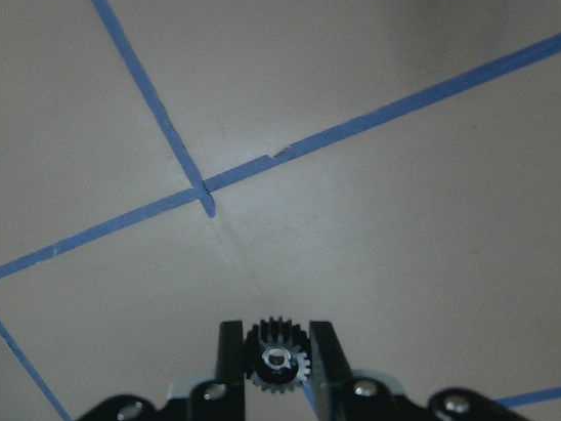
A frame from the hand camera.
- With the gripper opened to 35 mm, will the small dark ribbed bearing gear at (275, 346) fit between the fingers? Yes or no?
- yes
